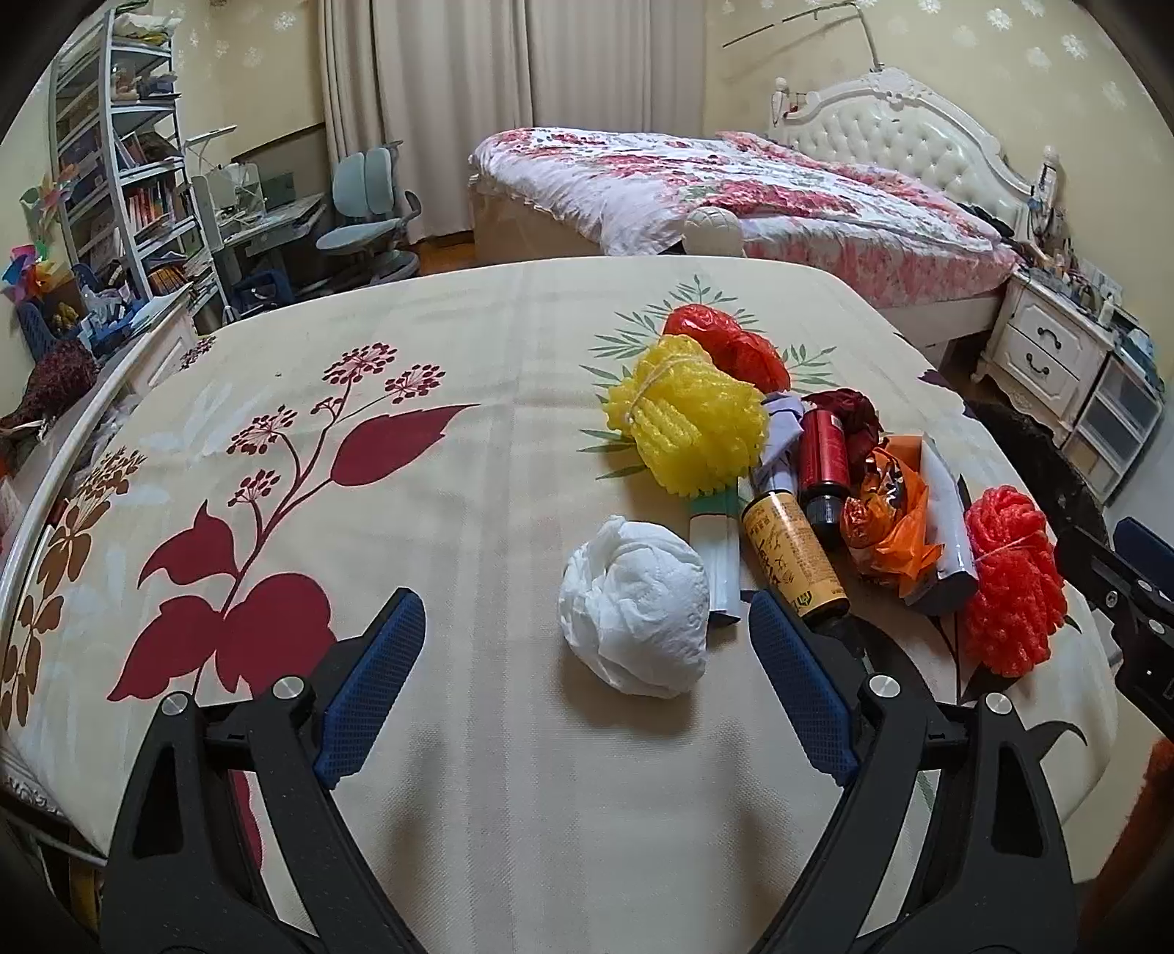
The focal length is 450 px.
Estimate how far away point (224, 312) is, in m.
1.32
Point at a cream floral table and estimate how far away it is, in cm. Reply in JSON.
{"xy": [456, 455], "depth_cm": 21.4}
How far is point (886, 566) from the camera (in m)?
0.13
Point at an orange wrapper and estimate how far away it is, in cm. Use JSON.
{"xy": [892, 517], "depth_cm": 13.7}
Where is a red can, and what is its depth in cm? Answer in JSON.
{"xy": [824, 459], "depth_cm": 17.6}
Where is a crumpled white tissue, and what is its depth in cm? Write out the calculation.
Position in the image: (635, 605)
Edges: (557, 604), (708, 608)
Size in the image = √((708 - 557)² + (608 - 604)²) = 151 px
Real size ≈ 4.4 cm
Depth = focal length · real size / size in the image = 450 · 4.4 / 151 = 13.1 cm
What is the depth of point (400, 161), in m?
2.04
